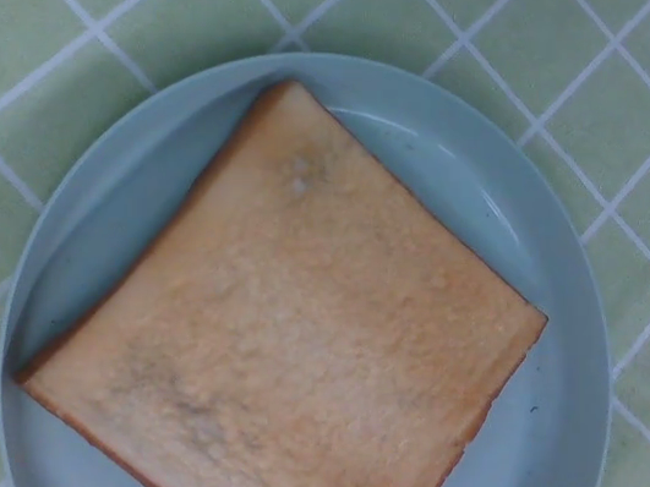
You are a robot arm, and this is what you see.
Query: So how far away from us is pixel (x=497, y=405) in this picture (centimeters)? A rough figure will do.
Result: I'd estimate 36 centimeters.
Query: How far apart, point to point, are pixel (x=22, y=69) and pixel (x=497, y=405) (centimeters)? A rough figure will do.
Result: They're about 18 centimeters apart.
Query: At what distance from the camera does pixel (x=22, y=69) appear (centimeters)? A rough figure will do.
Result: Estimated at 32 centimeters.
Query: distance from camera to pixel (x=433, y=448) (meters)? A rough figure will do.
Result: That's 0.33 meters.
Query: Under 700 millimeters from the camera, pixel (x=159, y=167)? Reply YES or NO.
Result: YES.
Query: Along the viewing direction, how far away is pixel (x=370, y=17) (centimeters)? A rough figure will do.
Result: The camera is 37 centimeters from pixel (x=370, y=17).
